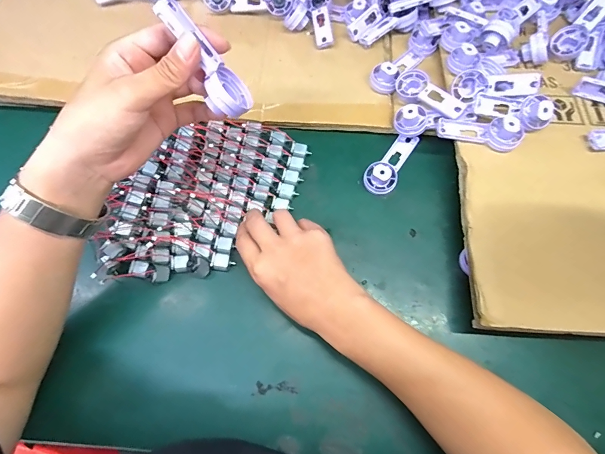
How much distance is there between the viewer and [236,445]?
0.351 m

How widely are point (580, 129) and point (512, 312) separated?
253mm

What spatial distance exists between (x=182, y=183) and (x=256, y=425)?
0.277m

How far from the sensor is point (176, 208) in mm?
412

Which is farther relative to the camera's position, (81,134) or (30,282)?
(30,282)

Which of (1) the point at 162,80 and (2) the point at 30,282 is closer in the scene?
(1) the point at 162,80

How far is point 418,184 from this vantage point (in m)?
0.440

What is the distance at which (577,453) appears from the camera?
0.270 metres

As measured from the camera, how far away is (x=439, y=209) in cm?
43.1

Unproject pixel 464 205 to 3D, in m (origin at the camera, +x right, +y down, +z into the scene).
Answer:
(0.181, -0.024, 0.395)

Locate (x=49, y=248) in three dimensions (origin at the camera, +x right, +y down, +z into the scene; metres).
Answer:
(-0.205, 0.017, 0.288)

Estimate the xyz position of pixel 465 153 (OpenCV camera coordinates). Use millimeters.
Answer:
(191, -86, 415)

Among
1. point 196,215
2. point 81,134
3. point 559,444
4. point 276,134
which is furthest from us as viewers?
point 276,134

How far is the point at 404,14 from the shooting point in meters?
0.503

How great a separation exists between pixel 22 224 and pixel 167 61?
167mm

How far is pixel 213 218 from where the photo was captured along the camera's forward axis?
417mm

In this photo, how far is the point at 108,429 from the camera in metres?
0.353

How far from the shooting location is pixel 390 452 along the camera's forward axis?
13.69 inches

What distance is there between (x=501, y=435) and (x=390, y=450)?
4.27 inches

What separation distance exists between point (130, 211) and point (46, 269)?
0.420 feet

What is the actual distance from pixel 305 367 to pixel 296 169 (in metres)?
0.228

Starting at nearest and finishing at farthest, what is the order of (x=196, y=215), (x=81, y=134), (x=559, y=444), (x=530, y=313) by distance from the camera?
(x=81, y=134), (x=559, y=444), (x=530, y=313), (x=196, y=215)

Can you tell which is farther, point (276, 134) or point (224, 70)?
point (276, 134)
